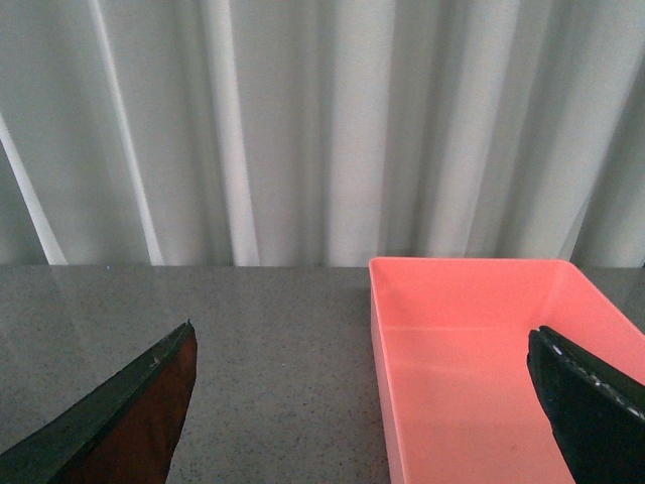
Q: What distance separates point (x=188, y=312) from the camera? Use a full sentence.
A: Relative to the camera, point (x=188, y=312) sits at a depth of 578 mm.
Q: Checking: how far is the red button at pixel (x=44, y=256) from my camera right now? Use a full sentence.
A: I don't see any red button in this image.
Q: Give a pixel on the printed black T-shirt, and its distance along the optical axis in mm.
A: I can't spot any printed black T-shirt.
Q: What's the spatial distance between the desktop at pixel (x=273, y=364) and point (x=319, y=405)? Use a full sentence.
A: The vector from the desktop at pixel (x=273, y=364) to point (x=319, y=405) has a length of 84 mm.
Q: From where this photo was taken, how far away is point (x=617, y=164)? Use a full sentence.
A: Measured from the camera, point (x=617, y=164) is 612 mm away.
